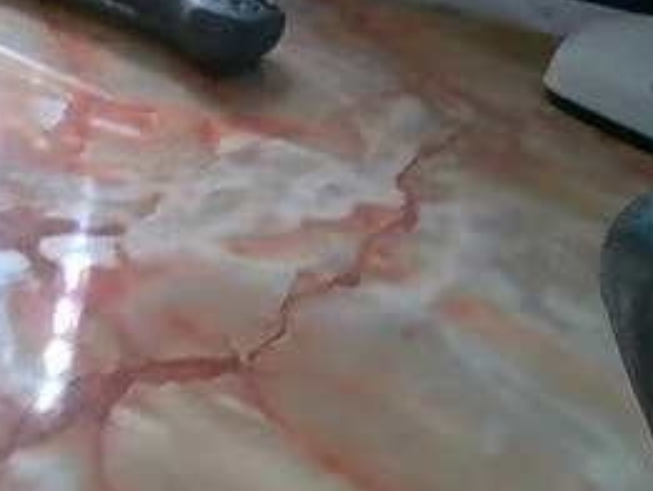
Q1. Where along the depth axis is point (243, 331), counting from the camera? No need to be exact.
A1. Around 0.34 m.

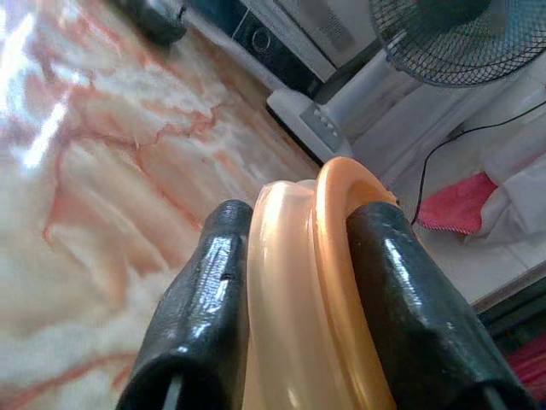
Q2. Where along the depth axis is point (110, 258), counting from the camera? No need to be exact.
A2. Around 0.17 m.

